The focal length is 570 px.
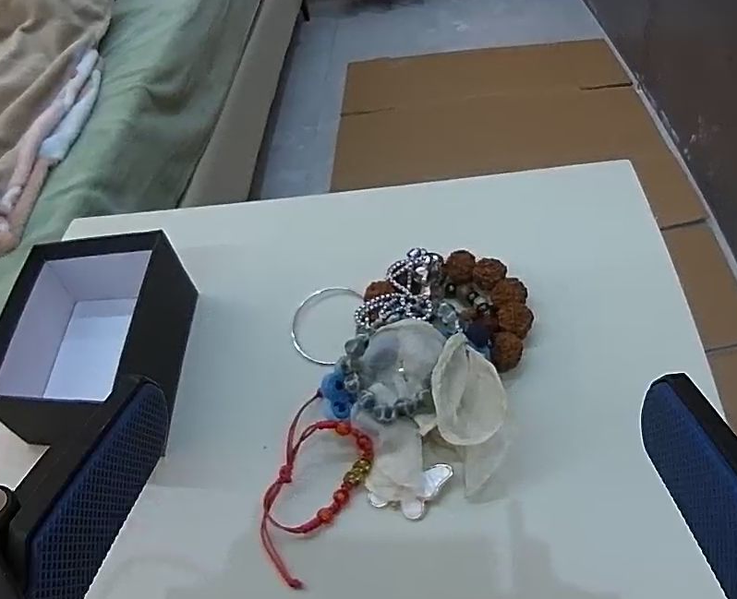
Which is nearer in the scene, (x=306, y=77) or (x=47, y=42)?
(x=47, y=42)

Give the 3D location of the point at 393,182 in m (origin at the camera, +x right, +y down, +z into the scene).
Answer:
(0.047, -0.218, 1.045)

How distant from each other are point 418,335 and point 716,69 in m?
0.807

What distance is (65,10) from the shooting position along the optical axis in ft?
1.998

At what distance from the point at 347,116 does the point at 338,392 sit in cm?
104.2

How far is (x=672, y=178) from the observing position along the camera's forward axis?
0.914 meters

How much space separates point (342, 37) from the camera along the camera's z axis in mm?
1464

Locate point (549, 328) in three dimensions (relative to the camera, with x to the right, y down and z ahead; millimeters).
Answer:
(95, 17, 289)

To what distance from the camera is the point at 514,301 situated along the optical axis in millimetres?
288

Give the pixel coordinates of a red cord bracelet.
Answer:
[320,474]

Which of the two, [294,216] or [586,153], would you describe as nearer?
[294,216]

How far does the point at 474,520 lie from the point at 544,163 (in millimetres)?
881

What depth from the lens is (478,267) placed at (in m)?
0.303

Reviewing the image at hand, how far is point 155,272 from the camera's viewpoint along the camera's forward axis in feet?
0.987

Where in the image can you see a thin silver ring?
(324, 327)

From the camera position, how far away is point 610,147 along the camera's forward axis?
0.996 m

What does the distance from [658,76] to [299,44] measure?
3.203 feet

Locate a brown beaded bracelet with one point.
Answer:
(500,308)

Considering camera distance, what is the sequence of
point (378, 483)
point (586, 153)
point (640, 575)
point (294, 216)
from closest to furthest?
point (640, 575) → point (378, 483) → point (294, 216) → point (586, 153)

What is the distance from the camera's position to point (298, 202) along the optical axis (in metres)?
0.390
